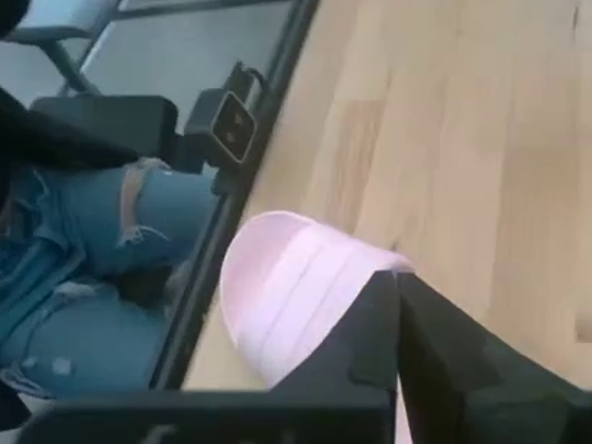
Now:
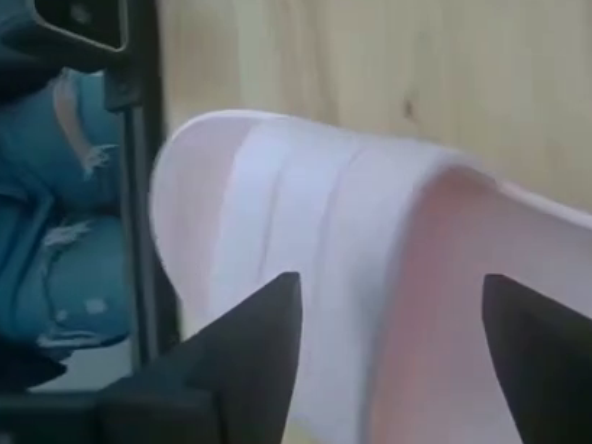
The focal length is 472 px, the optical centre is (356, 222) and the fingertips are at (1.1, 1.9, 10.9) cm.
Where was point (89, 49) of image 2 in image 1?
[226, 156]
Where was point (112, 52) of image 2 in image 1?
[236, 162]
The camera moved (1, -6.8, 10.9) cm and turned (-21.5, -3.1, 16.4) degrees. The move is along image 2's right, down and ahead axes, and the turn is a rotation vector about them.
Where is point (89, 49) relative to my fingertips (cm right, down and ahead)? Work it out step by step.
Match in image 1: (226, 156)
Lens distortion: small
With the camera's turn undone = (226, 156) rotated by (21.5, 3.1, -16.4) degrees = (198, 4)
Shift in x = 198 - 89 = 109 px
Pixels from centre = 198 - 356 = -158 px
Depth = (focal length * move right - pixels from centre * move ahead) / shift = (472 * 1 - (-158) * 10.9) / 109 = (472 - (-1722.2)) / 109 = 2194.2 / 109 = 20.1 cm
Right of the camera = (x - centre x) * depth / focal length = (89 - 356) * 20.1 / 472 = -11.4 cm
Down from the camera = (y - centre y) * depth / focal length = (49 - 222) * 20.1 / 472 = -7.4 cm
Offset = (right, down, depth) - fingertips = (-11.4, -7.4, 20.1) - (1.1, 1.9, 10.9) = (-12.5, -9.3, 9.2) cm
Between the fingers? no
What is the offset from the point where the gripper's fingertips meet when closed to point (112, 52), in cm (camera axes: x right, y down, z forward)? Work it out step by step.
Match in image 1: (236, 162)
Lens distortion: small
With the camera's turn undone = (236, 162) rotated by (21.5, 3.1, -16.4) degrees = (211, 7)
Shift in x = 211 - 112 = 99 px
Pixels from centre = 211 - 356 = -145 px
Depth = (focal length * move right - pixels from centre * move ahead) / shift = (472 * 1 - (-145) * 10.9) / 99 = (472 - (-1580.5)) / 99 = 2052.5 / 99 = 20.7 cm
Right of the camera = (x - centre x) * depth / focal length = (112 - 356) * 20.7 / 472 = -10.7 cm
Down from the camera = (y - centre y) * depth / focal length = (52 - 222) * 20.7 / 472 = -7.5 cm
Offset = (right, down, depth) - fingertips = (-10.7, -7.5, 20.7) - (1.1, 1.9, 10.9) = (-11.8, -9.4, 9.8) cm
Between the fingers? no
